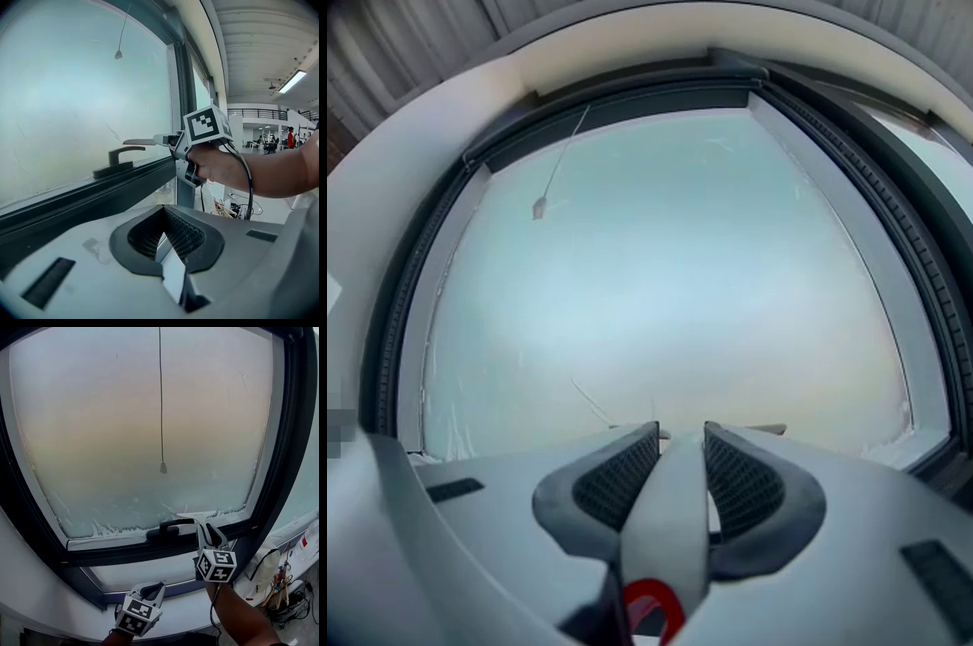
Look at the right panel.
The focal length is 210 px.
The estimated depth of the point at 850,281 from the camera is seven inches.
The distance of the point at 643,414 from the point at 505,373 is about eight inches.
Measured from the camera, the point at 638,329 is nine inches away.
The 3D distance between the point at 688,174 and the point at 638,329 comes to eleven inches.
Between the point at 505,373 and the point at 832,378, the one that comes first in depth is the point at 832,378.
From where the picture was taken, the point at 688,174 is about eleven inches away.
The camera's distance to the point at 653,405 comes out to eight inches.
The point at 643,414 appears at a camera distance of eight inches.
